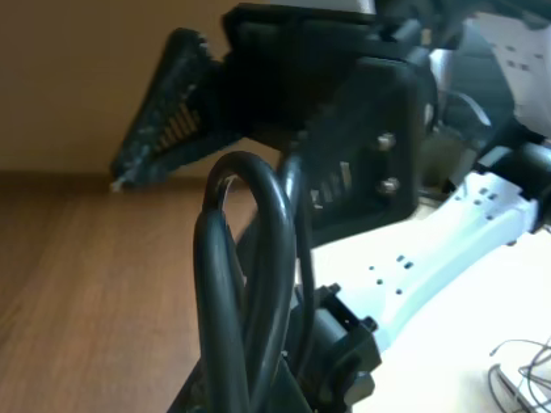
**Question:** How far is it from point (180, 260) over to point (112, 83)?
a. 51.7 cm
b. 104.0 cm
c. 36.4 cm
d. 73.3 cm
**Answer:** c. 36.4 cm

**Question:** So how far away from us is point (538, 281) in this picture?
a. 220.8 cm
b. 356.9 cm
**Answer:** a. 220.8 cm

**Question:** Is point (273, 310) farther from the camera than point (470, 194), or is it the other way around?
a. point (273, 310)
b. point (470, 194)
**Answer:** b. point (470, 194)

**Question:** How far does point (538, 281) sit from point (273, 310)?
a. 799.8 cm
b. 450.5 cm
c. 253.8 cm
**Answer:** c. 253.8 cm

